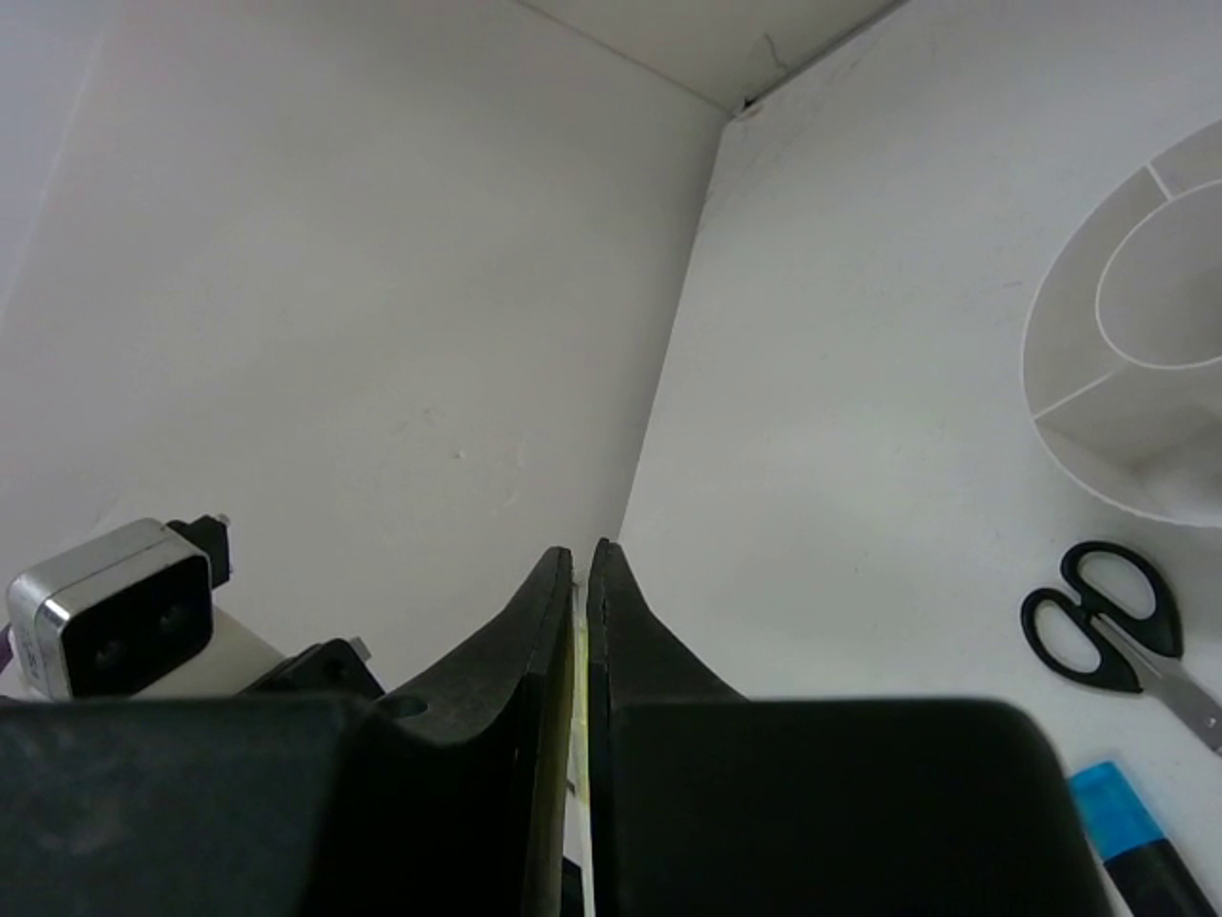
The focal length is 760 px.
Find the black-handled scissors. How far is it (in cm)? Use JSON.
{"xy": [1138, 648], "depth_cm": 31.7}
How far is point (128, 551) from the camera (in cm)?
20.5
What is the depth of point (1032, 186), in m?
0.437
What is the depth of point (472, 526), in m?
0.742
